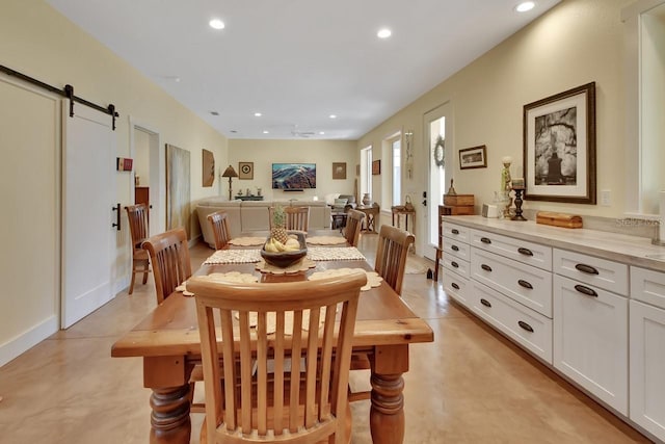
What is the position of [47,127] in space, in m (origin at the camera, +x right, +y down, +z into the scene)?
(-2.19, -0.73, 2.65)

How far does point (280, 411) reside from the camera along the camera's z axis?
2.75 feet

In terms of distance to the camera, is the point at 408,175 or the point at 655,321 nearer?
the point at 655,321

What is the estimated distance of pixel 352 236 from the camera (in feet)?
8.63

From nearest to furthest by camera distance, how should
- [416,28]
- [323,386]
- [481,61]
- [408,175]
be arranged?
1. [323,386]
2. [416,28]
3. [481,61]
4. [408,175]

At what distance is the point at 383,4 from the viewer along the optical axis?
8.95ft

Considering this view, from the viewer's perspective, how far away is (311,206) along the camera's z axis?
6.22m

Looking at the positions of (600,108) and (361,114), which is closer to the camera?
(600,108)

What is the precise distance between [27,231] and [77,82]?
1.41 meters

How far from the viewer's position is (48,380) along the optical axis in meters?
2.09

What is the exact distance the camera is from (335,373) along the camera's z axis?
0.91 m

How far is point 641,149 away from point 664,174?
20 cm

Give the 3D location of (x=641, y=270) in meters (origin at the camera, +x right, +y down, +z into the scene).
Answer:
(1.35, 0.21, 1.50)

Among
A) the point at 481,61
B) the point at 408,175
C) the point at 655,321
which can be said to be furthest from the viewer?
the point at 408,175

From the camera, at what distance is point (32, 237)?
2.53m

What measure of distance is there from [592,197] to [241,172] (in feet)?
28.9

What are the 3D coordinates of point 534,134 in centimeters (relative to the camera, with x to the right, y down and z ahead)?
(175, -76, 299)

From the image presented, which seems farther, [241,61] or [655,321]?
[241,61]

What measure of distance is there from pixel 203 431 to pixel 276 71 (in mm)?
4094

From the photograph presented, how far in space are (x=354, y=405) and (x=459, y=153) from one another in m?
3.36

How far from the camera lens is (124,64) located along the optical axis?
3.87m

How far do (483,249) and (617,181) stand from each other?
0.96 metres

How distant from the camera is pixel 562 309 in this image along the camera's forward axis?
1.96 meters
